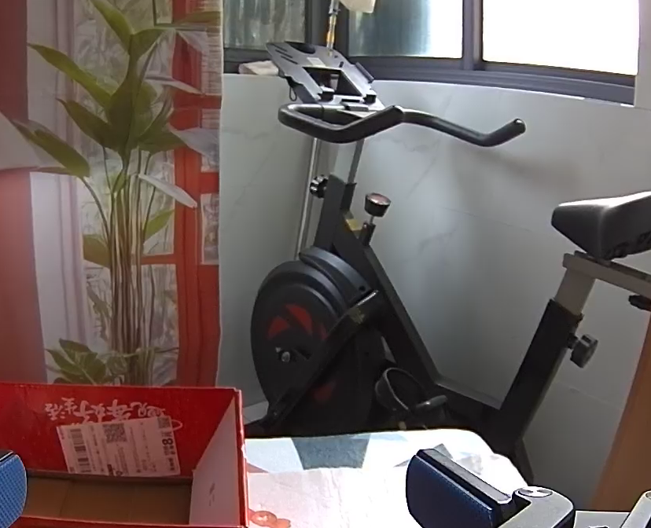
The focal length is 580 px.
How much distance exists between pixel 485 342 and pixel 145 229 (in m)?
0.83

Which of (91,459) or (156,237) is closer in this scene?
(91,459)

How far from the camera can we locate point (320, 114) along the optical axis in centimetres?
111.6

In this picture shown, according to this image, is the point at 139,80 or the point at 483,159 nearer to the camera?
the point at 139,80

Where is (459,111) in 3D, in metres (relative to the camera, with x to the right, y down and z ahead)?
(0.334, -0.371, 1.381)

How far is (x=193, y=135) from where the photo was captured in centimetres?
113.5

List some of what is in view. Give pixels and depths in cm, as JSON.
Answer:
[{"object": "exercise bike", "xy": [323, 317], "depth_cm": 139.1}]

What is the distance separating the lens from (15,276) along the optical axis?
0.97 meters

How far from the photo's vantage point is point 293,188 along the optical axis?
5.684 feet

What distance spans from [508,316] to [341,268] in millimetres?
406

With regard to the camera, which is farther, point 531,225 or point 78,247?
point 531,225

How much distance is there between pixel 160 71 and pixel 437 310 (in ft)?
2.93

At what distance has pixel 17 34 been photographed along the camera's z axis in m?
0.86

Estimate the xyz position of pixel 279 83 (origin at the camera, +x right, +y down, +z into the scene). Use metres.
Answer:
(-0.118, -0.515, 1.627)

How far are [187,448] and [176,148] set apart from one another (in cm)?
67.4

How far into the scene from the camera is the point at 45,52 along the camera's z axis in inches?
35.64

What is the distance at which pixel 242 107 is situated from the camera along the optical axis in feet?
5.12

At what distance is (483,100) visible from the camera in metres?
1.32
